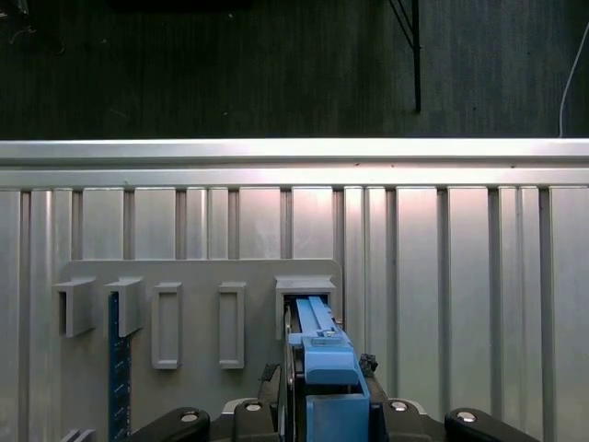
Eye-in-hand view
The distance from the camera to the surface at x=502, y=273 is 28 cm.
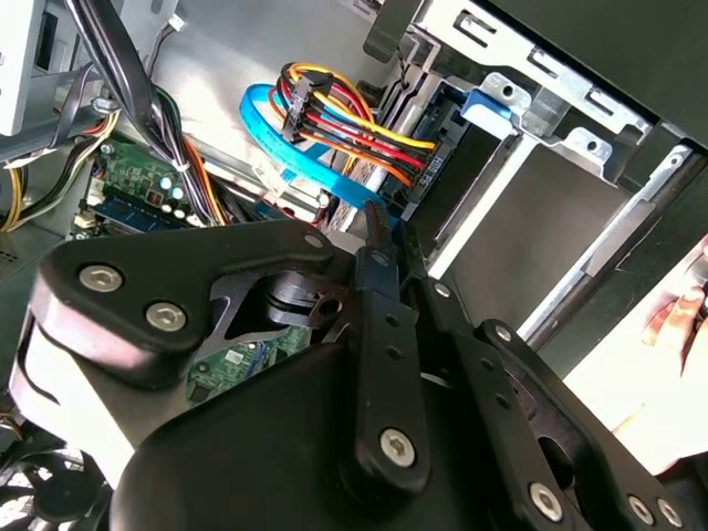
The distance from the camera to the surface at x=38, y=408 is 8 cm.
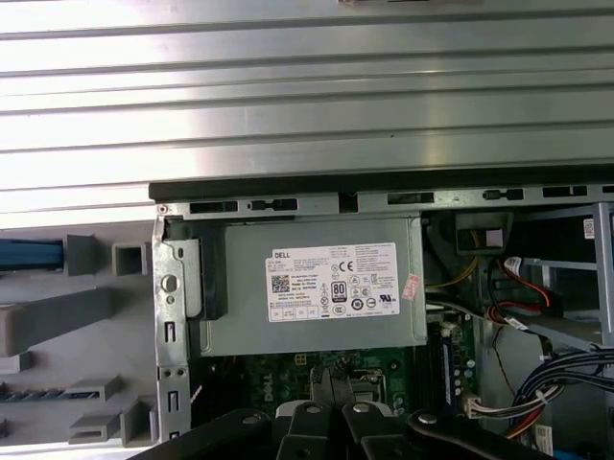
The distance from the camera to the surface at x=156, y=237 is 21 cm.
